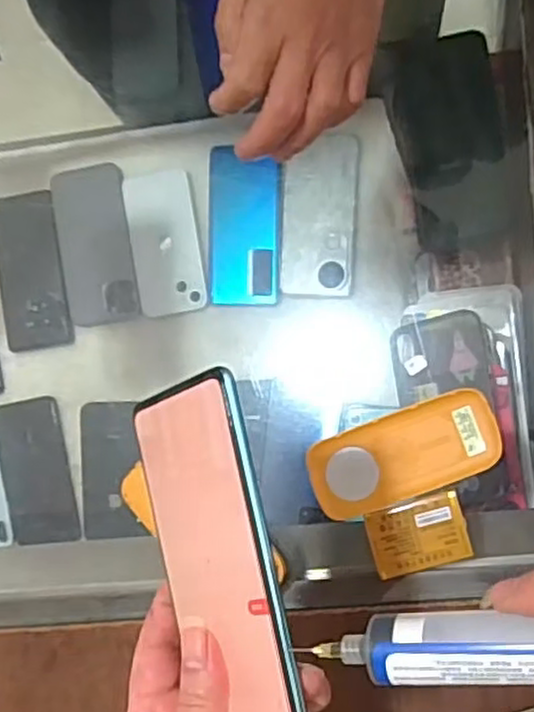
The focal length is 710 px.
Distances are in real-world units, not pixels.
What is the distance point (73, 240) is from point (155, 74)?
198mm

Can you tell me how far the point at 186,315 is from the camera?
77.8cm

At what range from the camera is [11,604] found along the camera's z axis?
0.52 meters

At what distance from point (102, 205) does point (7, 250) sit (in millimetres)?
112

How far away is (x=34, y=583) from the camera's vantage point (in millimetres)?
528

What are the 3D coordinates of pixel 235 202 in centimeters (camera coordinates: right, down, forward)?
(-2.6, -14.7, 77.1)

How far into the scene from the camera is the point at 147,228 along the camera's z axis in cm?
79.2

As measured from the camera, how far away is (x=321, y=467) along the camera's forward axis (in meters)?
0.44

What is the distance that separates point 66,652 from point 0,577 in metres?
0.09

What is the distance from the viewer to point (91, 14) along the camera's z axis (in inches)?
33.59

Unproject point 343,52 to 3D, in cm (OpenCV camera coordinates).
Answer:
(4.8, -17.2, 45.0)

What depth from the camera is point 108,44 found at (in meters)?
0.85

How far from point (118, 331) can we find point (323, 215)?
24.6 cm

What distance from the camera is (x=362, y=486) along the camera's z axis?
431mm

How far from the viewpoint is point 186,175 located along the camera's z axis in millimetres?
788

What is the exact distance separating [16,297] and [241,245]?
247 millimetres

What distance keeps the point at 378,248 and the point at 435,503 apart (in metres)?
0.36

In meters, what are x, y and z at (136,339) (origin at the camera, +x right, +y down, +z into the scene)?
(-0.131, -0.010, 0.792)

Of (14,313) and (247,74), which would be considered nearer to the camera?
(247,74)
